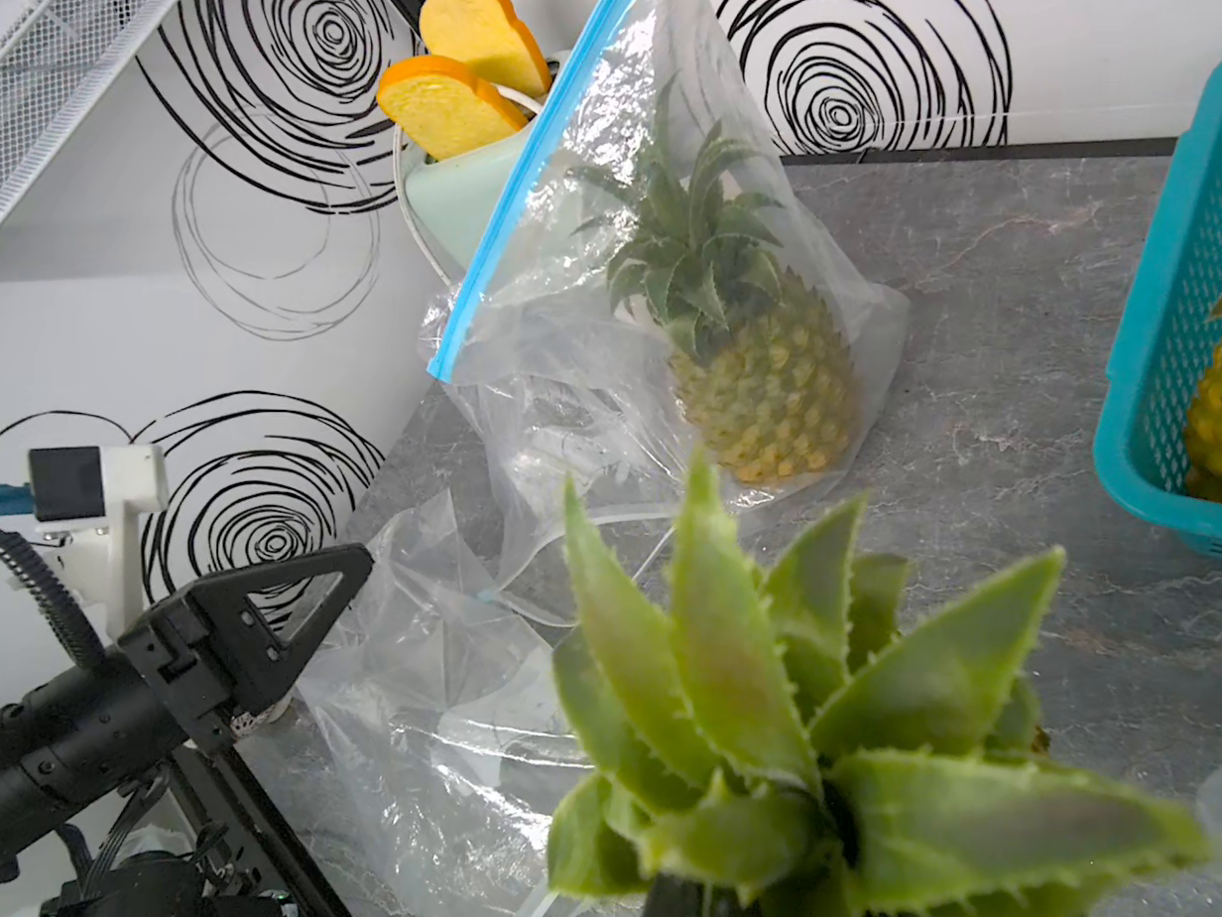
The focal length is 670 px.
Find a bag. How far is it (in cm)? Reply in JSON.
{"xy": [661, 316], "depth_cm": 33.8}
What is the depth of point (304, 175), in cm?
69.1
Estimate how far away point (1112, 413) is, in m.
0.297
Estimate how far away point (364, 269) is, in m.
0.757
